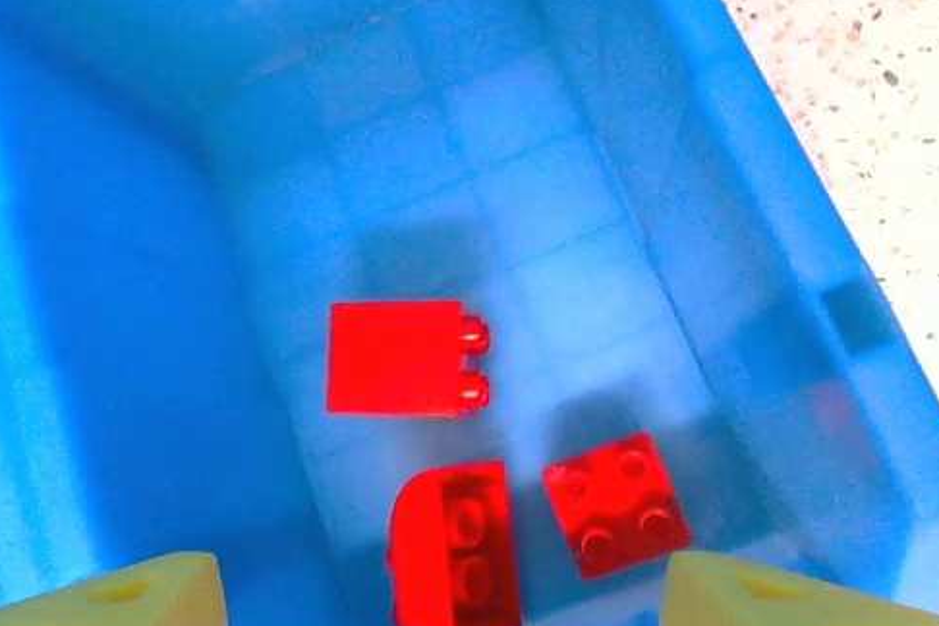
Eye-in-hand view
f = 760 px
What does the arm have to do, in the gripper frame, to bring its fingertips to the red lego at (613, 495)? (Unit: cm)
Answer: 4.8 cm to the right, 6.4 cm down, 9.3 cm forward
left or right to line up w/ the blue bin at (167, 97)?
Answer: Left
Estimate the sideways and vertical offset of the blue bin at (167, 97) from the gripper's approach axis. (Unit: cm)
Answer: 9.2 cm to the left, 2.3 cm up
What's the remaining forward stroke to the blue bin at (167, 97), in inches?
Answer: 7.6 in
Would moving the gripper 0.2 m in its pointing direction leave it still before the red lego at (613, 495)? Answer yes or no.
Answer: No
